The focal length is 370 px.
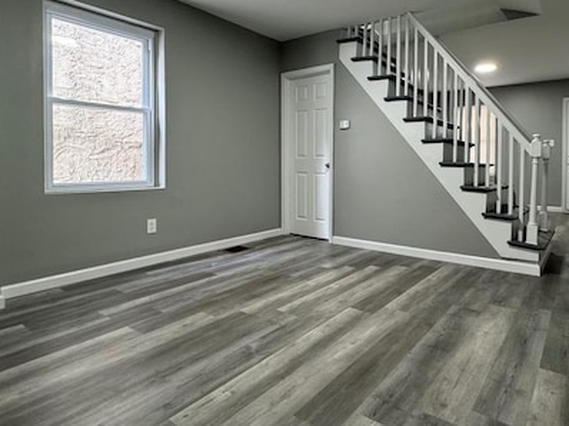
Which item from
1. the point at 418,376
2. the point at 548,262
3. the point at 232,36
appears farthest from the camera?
the point at 232,36

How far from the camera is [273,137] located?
181 inches

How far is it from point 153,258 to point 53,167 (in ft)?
3.62

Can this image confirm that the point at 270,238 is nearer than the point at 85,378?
No

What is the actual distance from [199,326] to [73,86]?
2.16m

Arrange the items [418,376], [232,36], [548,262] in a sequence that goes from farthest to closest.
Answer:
[232,36] → [548,262] → [418,376]

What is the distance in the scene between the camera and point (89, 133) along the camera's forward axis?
10.6ft

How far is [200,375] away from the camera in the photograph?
181 centimetres

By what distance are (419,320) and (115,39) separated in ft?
10.8

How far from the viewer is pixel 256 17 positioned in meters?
3.77

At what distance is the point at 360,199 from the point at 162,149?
6.76 ft

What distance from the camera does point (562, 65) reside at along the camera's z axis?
478cm

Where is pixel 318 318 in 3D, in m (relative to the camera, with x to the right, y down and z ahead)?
(0.23, 0.61, 2.29)

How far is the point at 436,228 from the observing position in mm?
3421

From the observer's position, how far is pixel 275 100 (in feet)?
14.9

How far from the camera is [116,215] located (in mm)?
3406

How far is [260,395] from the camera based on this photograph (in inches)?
63.8

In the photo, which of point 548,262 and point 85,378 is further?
point 548,262

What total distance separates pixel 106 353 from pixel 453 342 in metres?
1.73

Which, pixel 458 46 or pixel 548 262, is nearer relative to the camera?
pixel 548 262

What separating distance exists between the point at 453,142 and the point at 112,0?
10.7 feet

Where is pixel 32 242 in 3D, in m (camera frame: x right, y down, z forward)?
(-1.74, 0.17, 3.00)

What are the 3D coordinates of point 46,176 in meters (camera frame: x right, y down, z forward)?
(-1.70, -0.30, 3.01)
